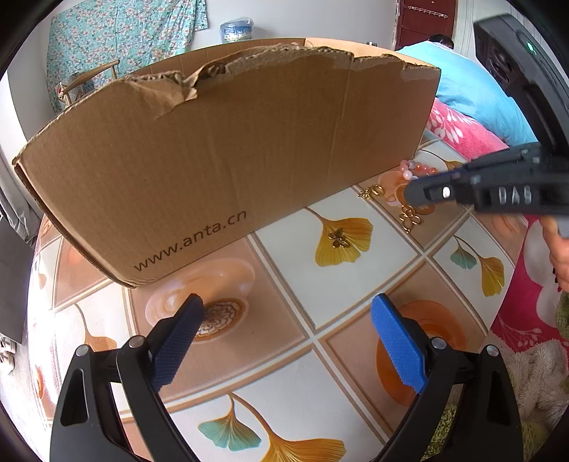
Input: Find the distance between the point at <154, 175> and the camera. I need it in mm. Use a full sentence.
Output: Relative to the camera, the point at <154, 175> sits at a depth of 67 mm.
Input: Does the camera see the point at <365, 248> from a shorter distance than the point at <275, 370>? True or false?
Output: False.
Input: Do you think the point at <292, 102> or the point at <420, 78> is closer to the camera? Use a full sentence.
Output: Between the point at <292, 102> and the point at <420, 78>, the one more in the foreground is the point at <292, 102>.
Input: Depth of the point at <285, 310> from the viewer? I need it in mm. Tell me briefly.
Output: The depth of the point at <285, 310> is 100 mm.
Input: Find the depth of the point at <244, 364>. I need it in mm. Use a full sentence.
Output: The point at <244, 364> appears at a camera distance of 84 mm.
